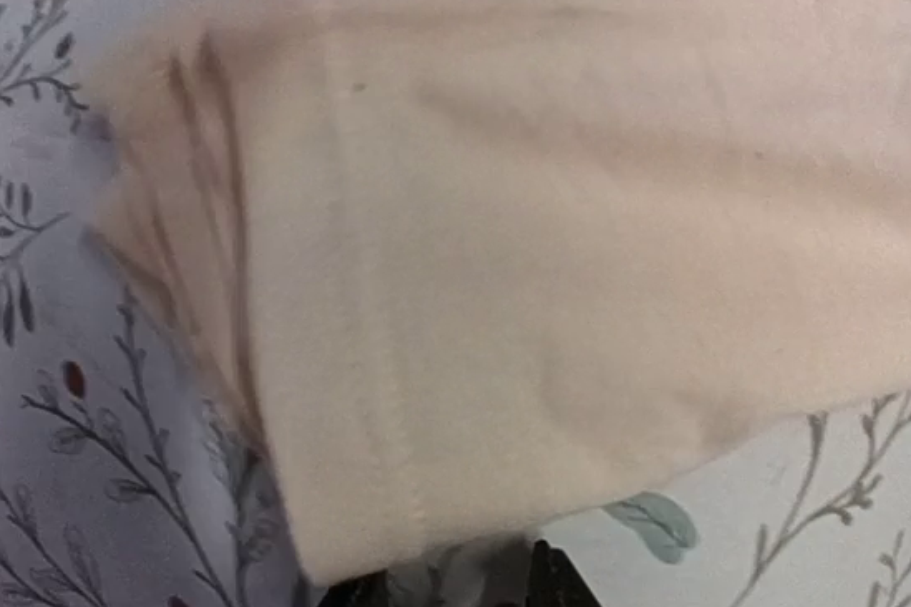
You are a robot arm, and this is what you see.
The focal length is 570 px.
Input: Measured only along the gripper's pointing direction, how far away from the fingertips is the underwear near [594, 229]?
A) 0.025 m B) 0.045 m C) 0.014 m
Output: A
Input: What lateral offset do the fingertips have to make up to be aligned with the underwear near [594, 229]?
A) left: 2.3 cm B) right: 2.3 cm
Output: B
